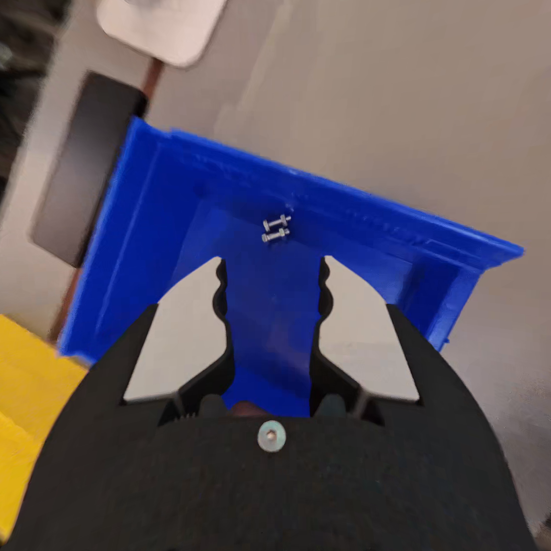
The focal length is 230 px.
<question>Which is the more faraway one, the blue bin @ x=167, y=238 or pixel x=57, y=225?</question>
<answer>pixel x=57, y=225</answer>
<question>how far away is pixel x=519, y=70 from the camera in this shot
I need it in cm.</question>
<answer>21cm</answer>
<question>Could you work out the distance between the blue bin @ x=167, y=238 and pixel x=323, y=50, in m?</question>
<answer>0.26m</answer>
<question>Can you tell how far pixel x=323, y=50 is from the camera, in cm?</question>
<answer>25cm</answer>
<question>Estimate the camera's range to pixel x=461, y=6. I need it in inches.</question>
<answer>9in</answer>
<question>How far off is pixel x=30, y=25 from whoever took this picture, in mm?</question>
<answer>1289mm</answer>
